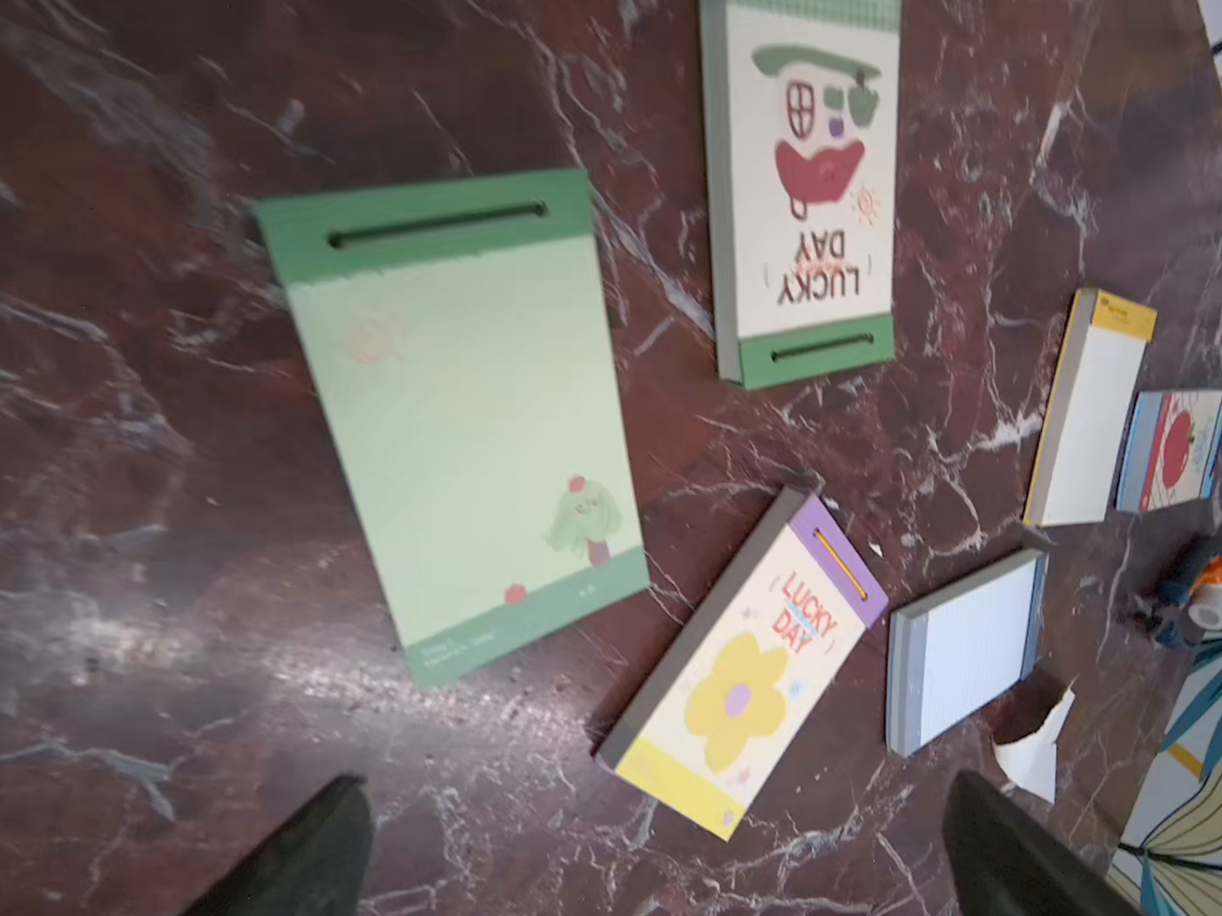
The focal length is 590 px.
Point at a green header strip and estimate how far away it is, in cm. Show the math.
Position in the image: (334, 234)
Edges: (267, 244), (591, 210)
Size in the image = √((591 - 267)² + (244 - 210)²) = 326 px
Physical size ≈ 9.0 cm
Depth = focal length × physical size / size in the image = 590 × 9.0 / 326 = 16.3 cm
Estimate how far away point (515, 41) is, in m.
0.18
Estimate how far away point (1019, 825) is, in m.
0.08
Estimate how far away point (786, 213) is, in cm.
22.9
